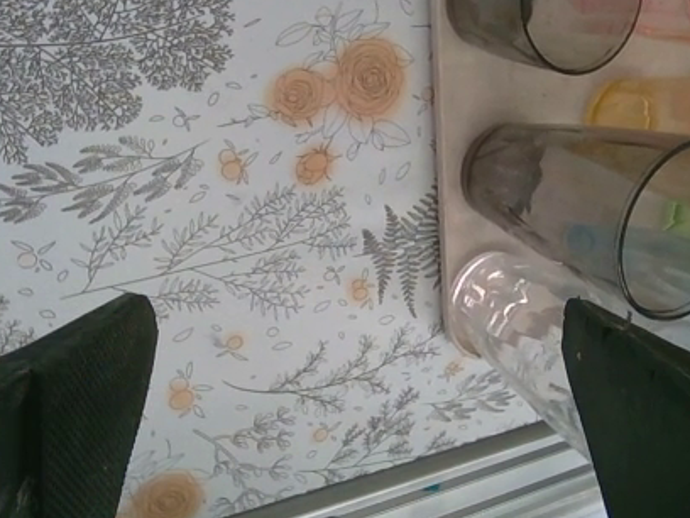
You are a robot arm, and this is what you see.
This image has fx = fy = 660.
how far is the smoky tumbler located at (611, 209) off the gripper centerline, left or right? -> right: 10.6 centimetres
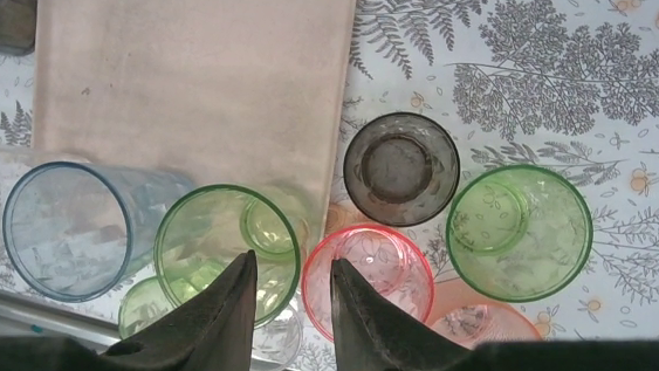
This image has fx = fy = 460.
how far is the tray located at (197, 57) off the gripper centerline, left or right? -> left: 8.4 centimetres
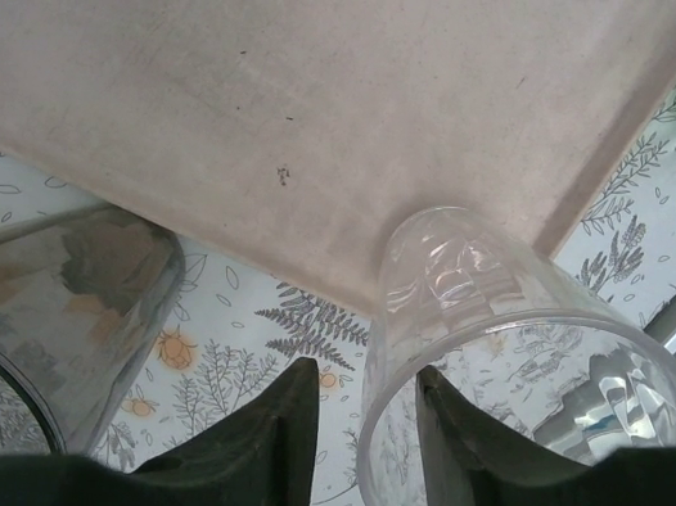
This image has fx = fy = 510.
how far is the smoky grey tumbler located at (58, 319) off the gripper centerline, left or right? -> left: 8.6 centimetres
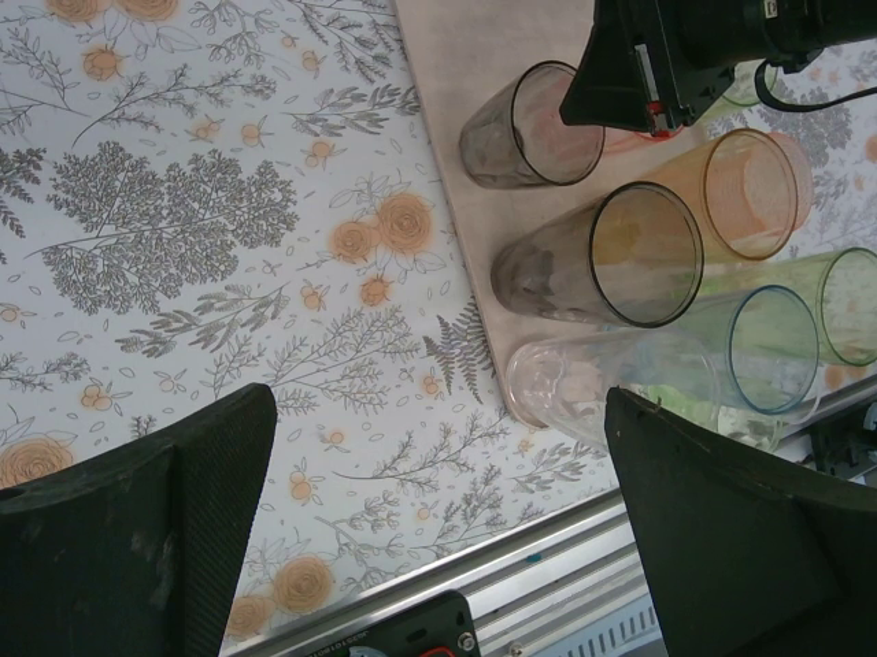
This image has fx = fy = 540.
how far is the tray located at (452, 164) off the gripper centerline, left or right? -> right: 1.0 centimetres
